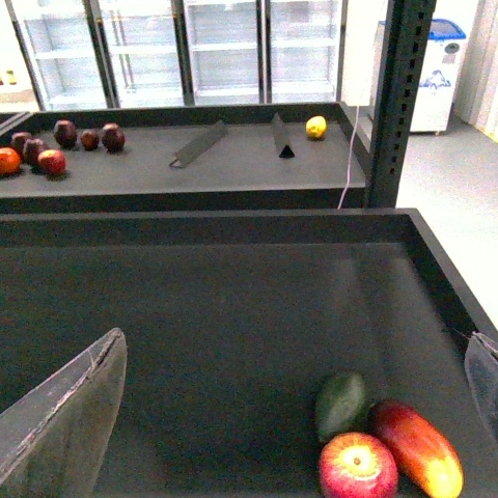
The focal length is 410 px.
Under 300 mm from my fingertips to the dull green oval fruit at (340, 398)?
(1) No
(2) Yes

1

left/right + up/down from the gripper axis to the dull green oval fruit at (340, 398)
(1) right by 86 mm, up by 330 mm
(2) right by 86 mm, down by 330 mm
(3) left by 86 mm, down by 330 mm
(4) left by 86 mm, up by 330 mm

2

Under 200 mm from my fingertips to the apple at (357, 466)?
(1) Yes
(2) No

2

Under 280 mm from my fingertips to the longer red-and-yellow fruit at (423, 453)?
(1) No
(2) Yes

1

